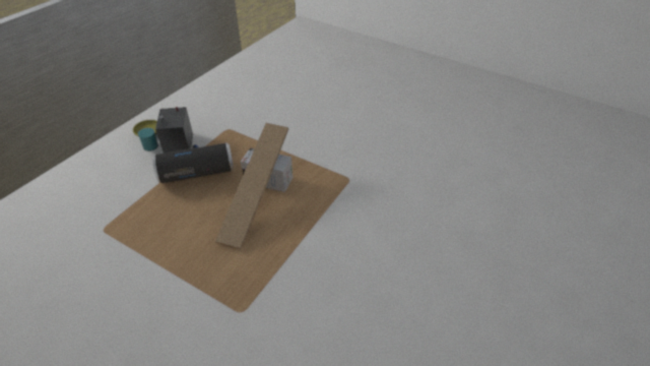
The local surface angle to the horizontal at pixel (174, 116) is 0 deg.
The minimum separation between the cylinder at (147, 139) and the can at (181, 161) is 0.066 meters.
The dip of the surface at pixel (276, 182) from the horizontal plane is 90 deg.
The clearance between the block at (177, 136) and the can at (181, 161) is 0.032 meters.
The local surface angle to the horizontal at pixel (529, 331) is 0 deg.
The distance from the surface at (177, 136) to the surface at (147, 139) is 0.067 meters.
